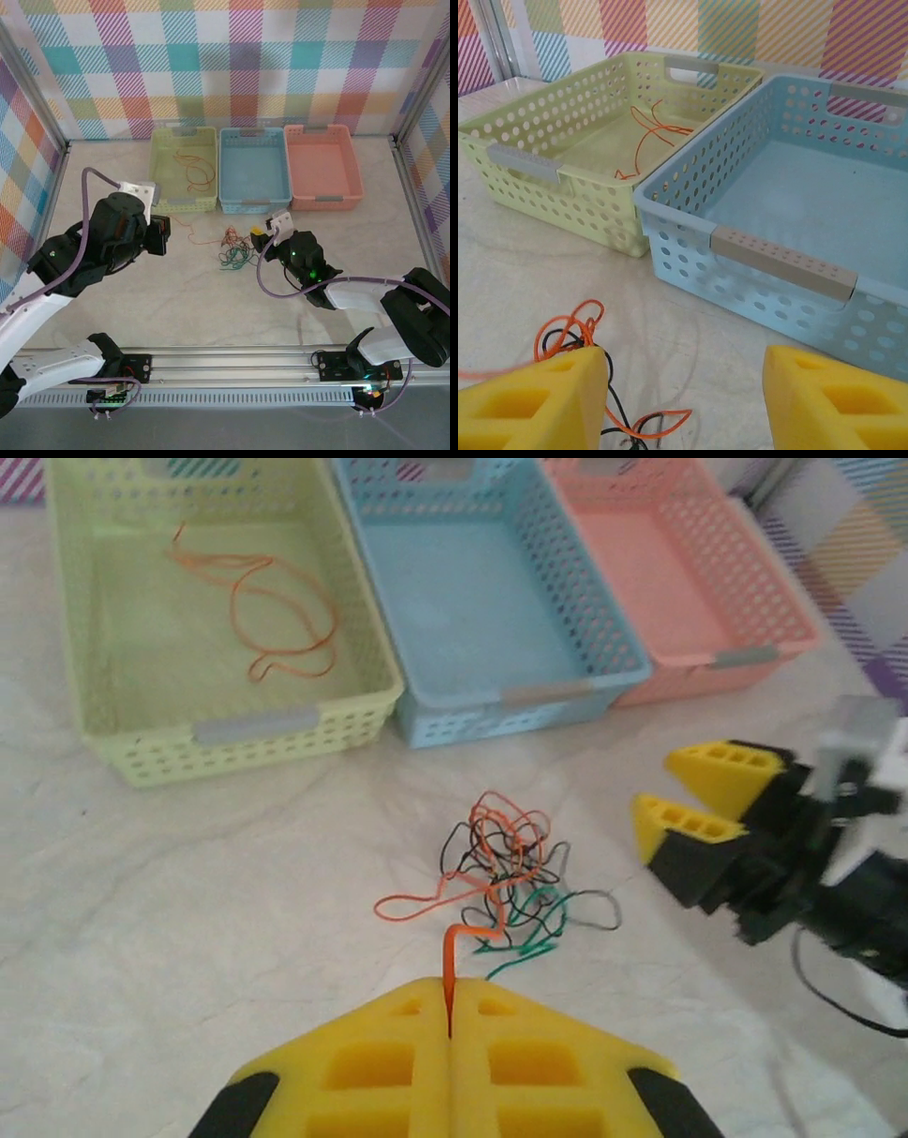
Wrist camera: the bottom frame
Give the depth of the green basket at (x=85, y=687) relative to the camera. Report lengths in inches. Reply in plain English.
It's 14.0 inches away.
Depth to the spot at pixel (x=629, y=648), please. Report lengths in inches. Reply in plain English.
Maybe 18.7 inches.
Depth estimate for the spot at pixel (x=115, y=517), please. Report lengths in inches. Reply in plain English.
I'd estimate 19.2 inches.
Could you estimate how far the spot at pixel (x=719, y=847) is from the camera? Report lengths in inches. Reply in plain English.
Looks like 11.1 inches.
depth from camera for the spot at pixel (x=637, y=516)
Report lengths in inches. Reply in plain English.
Estimated at 26.9 inches.
distance from the green basket at (x=85, y=687) to the spot at pixel (x=377, y=486)? Report lengths in inches. Reply in plain English.
Somewhere around 13.4 inches.
